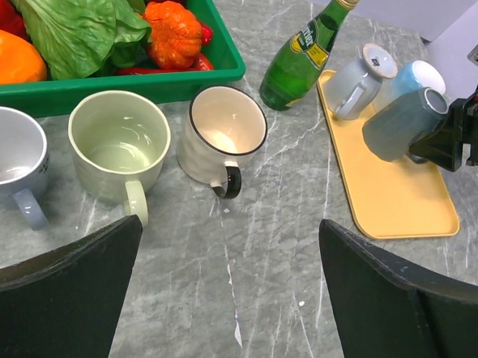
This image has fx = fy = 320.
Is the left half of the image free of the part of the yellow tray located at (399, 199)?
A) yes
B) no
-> A
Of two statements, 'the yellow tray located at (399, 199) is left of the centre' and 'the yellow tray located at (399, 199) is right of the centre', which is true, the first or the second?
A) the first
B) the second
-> B
